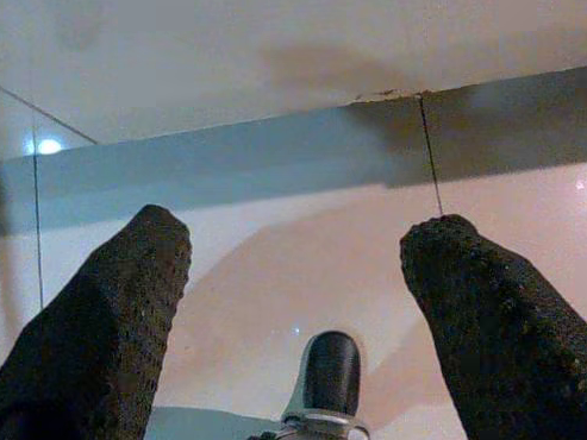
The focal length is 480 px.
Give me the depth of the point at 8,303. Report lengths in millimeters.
Somewhere near 685 millimeters.
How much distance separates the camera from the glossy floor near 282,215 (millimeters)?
About 660 millimeters from the camera.
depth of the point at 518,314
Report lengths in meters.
0.069 meters from the camera.
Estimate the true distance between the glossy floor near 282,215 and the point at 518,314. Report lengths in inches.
approx 23.4 inches
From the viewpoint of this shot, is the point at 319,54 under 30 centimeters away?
No
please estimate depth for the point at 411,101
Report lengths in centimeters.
Roughly 66.4 centimeters from the viewpoint.
